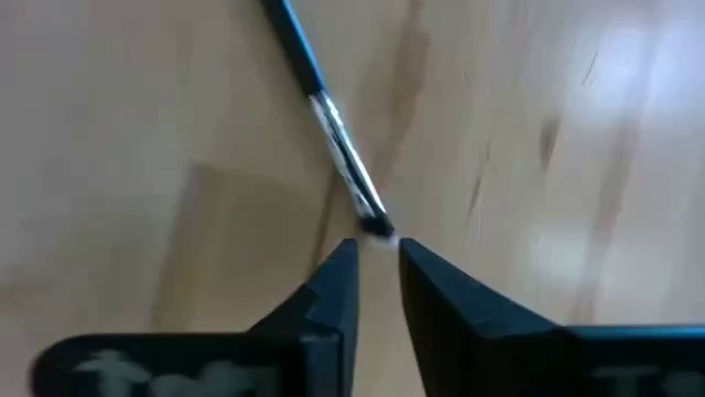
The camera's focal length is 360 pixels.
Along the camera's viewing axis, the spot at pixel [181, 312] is 11 cm out.
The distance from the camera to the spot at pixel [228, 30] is 11 cm.
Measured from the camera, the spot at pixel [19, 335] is 9 cm away.
